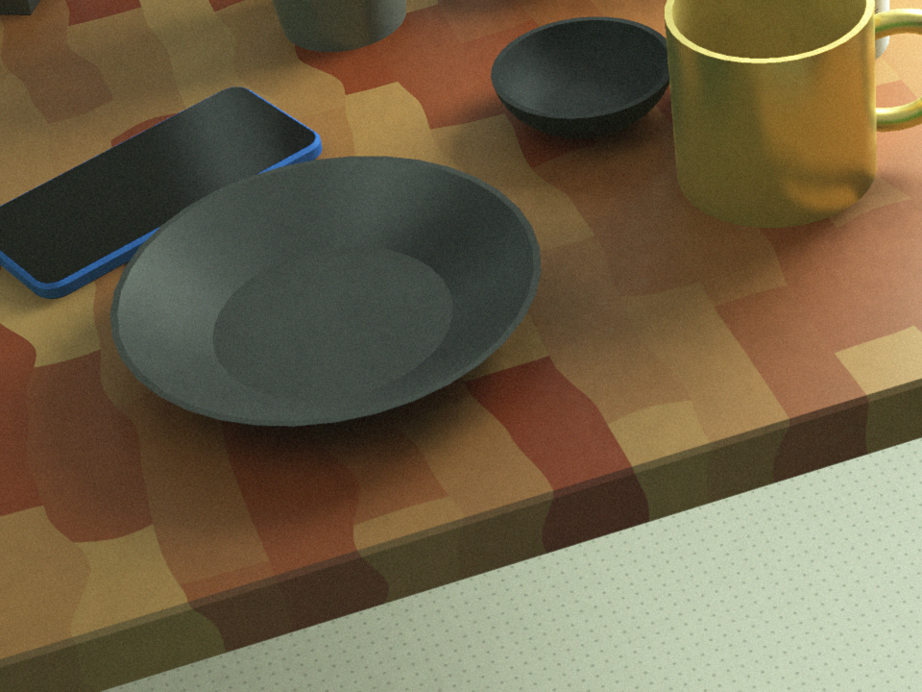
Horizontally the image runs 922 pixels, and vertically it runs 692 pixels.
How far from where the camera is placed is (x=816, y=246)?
0.962 m

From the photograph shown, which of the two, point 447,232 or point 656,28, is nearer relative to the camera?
point 447,232

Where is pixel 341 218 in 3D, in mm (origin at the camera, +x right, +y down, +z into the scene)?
(-50, -54, 1001)

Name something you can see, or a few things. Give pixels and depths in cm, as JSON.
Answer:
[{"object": "bowl", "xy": [582, 76], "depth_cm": 107.1}]

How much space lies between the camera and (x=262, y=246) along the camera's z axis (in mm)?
995

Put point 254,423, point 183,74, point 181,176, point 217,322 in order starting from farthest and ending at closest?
point 183,74 → point 181,176 → point 217,322 → point 254,423

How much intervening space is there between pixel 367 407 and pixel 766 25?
10.20 inches

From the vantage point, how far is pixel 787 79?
92.9 centimetres

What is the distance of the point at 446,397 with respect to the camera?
3.010 ft

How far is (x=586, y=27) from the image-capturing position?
3.515ft

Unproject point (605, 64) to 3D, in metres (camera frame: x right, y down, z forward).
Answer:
(0.065, -0.127, 1.071)

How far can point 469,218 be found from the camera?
0.978 metres

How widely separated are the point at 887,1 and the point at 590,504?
1.024ft

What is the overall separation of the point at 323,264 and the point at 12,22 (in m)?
0.286

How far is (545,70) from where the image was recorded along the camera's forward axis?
3.512 ft

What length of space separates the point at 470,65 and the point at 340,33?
0.065 metres

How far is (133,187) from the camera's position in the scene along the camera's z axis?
1041mm

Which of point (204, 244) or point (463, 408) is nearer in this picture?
point (463, 408)
